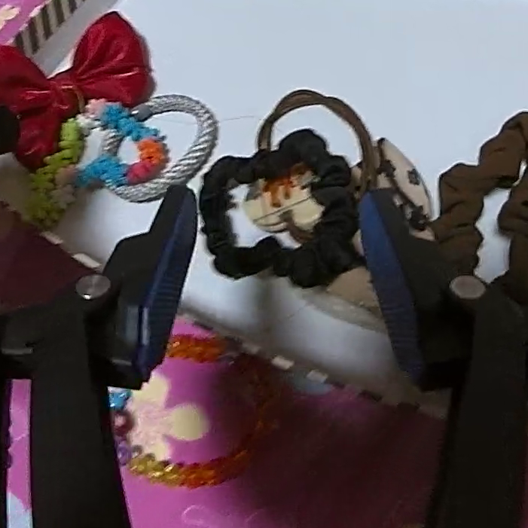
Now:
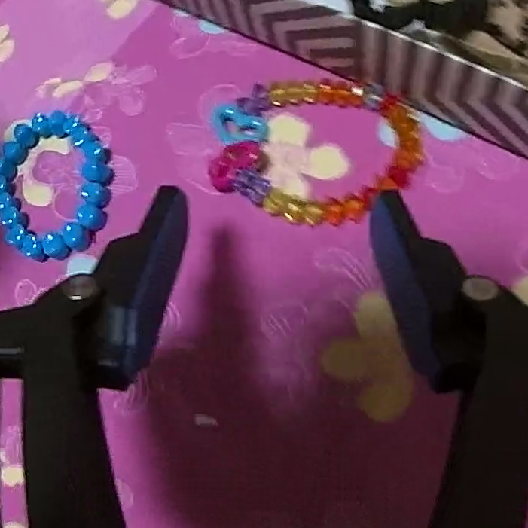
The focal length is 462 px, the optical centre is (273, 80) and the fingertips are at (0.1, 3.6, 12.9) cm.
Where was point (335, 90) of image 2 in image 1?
[194, 346]
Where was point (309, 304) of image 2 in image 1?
out of view
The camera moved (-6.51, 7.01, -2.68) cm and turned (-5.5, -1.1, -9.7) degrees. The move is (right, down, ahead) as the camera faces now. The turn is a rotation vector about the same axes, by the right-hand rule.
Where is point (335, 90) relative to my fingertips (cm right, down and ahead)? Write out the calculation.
Match in image 1: (194, 346)
Lens distortion: too large to triangulate
Depth ≈ 17.7 cm
Right of the camera = (x - centre x) × depth / focal length = (335 - 273) × 17.7 / 462 = 2.4 cm
Down from the camera = (y - centre y) × depth / focal length = (90 - 80) × 17.7 / 462 = 0.4 cm
Offset = (right, down, depth) - fingertips = (2.4, 0.4, 17.7) - (0.1, 3.6, 12.9) = (2.3, -3.2, 4.8) cm
Between the fingers? no
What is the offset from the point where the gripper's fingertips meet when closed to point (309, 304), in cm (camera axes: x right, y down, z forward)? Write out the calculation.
Match in image 1: out of view, so can't triangulate
Depth ≈ 13.0 cm
Right of the camera ≈ 1.1 cm
Down from the camera ≈ 6.9 cm
Offset = (right, down, depth) - fingertips = (1.1, 6.9, 13.0) - (0.1, 3.6, 12.9) = (1.0, 3.3, 0.1) cm
Between the fingers? no
